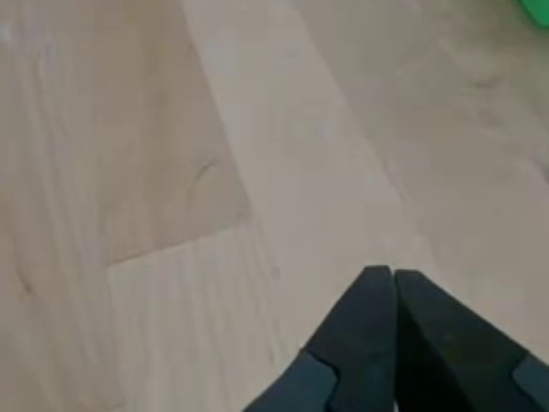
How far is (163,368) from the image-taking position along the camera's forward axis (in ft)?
0.590

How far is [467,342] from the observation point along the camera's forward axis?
76 mm

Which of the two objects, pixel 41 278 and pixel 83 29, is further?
pixel 83 29

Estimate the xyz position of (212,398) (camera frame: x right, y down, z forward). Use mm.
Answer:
(-16, 50, 172)

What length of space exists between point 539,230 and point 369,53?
0.342 feet

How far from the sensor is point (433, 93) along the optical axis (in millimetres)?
239

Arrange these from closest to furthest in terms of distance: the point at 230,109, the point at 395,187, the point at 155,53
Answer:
the point at 395,187, the point at 230,109, the point at 155,53

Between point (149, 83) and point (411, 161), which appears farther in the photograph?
point (149, 83)

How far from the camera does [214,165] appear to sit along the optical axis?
0.228m

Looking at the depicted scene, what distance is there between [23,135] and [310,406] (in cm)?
21.5

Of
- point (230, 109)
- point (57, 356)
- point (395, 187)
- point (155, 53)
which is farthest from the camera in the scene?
point (155, 53)

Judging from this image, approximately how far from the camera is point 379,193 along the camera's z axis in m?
0.211

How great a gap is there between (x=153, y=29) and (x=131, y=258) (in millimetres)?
122

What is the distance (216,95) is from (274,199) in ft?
0.195

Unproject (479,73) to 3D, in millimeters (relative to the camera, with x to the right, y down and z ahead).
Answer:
(80, -51, 244)

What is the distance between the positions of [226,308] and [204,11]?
155 millimetres

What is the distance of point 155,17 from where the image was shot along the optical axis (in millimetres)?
291

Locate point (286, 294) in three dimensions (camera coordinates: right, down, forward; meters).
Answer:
(0.004, 0.025, 0.190)

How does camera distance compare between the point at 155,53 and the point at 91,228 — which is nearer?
the point at 91,228

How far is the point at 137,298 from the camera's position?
19.5 cm

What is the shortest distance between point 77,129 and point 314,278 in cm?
11.2

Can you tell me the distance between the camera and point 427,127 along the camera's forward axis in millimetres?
228

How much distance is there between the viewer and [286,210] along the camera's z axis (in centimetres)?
21.1
